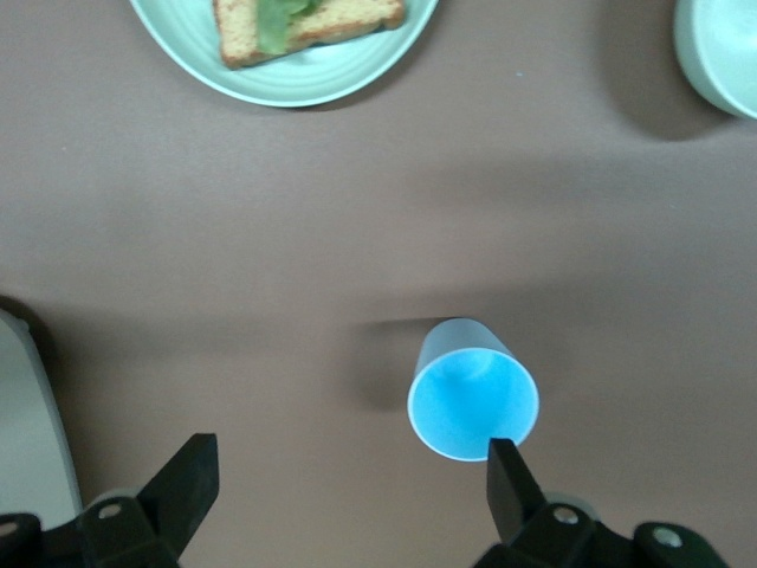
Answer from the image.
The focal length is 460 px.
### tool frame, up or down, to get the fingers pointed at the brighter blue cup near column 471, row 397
Move the gripper down.

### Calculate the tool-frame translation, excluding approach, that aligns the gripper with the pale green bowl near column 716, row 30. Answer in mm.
The gripper should go 215 mm right and 210 mm up.

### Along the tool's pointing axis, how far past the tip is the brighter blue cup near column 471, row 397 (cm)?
That'd be 18 cm.

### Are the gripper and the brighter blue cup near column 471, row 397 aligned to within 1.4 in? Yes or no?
No.

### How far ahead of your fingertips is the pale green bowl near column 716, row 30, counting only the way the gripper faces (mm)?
134 mm ahead.

